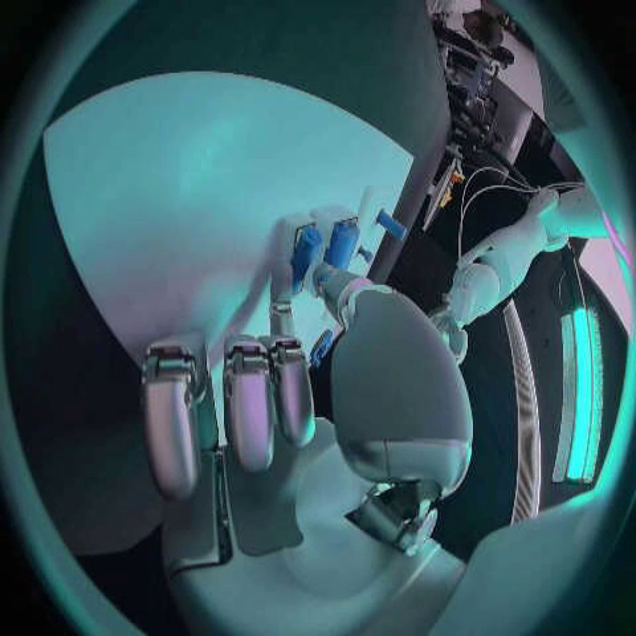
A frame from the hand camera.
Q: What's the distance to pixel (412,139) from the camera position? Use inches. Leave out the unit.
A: 7.5
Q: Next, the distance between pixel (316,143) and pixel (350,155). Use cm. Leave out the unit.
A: 4.5
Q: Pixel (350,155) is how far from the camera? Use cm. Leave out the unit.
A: 12.2
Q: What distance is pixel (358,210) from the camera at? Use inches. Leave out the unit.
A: 7.1
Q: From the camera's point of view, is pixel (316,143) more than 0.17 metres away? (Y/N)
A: N
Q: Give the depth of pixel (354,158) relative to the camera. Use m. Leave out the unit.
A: 0.127
